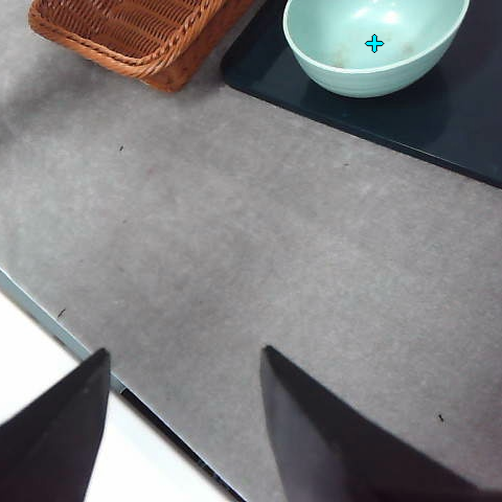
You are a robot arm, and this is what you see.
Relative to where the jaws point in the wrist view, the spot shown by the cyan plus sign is 89mm up.
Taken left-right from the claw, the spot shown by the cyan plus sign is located 152mm right.
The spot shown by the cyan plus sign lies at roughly 378mm from the camera.
